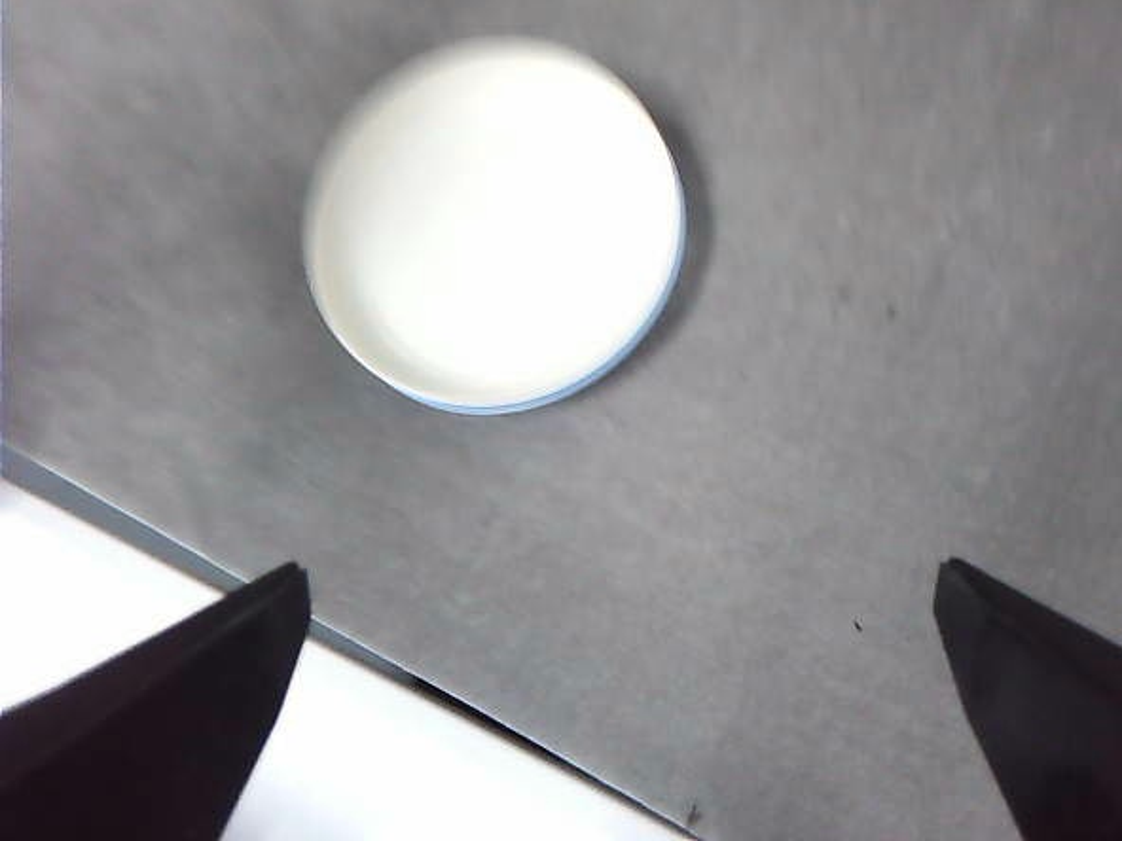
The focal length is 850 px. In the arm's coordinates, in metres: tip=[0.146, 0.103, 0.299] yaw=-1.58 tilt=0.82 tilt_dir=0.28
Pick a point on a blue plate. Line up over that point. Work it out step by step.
Blue plate: at (626, 351)
Where the gripper would land: (805, 700)
Offset right in the image: about -0.073 m
Offset up in the image: about 0.162 m
Image right, in the arm's axes = (cos(yaw), sin(yaw)) = (cos(-1.58), sin(-1.58)) = (-0.009, -1.000)
Image up, in the arm's axes = (-sin(yaw), cos(yaw)) = (1.000, -0.009)
Move = offset right * image right + offset up * image up = -0.073 * (-0.009, -1.000) + 0.162 * (1.000, -0.009) = (0.163, 0.072) m
Target = tip + move = (0.146, 0.103) + (0.163, 0.072) = (0.309, 0.175) m
Length of the move = sqrt(0.163^2 + 0.072^2) = 0.178 m
Lined up before the move (within 0.02 m)? 0.178 >= 0.02, so no
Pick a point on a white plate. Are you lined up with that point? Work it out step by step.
White plate: at (493, 216)
Where the gripper would land: (805, 700)
Offset right in the image: about -0.151 m
Offset up in the image: about 0.256 m
Image right, in the arm's axes = (cos(yaw), sin(yaw)) = (cos(-1.58), sin(-1.58)) = (-0.009, -1.000)
Image up, in the arm's axes = (-sin(yaw), cos(yaw)) = (1.000, -0.009)
Move = offset right * image right + offset up * image up = -0.151 * (-0.009, -1.000) + 0.256 * (1.000, -0.009) = (0.257, 0.149) m
Target = tip + move = (0.146, 0.103) + (0.257, 0.149) = (0.403, 0.252) m
Length of the move = sqrt(0.257^2 + 0.149^2) = 0.297 m
Lined up (within 0.02 m)? 0.297 >= 0.02, so no
